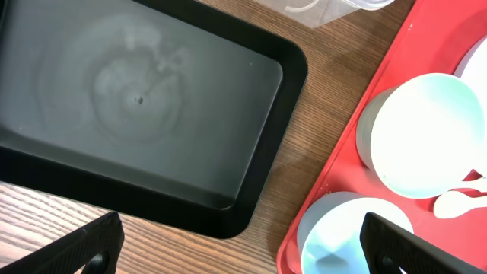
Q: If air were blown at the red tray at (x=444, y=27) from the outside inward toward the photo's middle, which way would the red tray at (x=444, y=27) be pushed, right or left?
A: Left
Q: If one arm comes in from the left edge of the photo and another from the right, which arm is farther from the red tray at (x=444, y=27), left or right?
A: Left
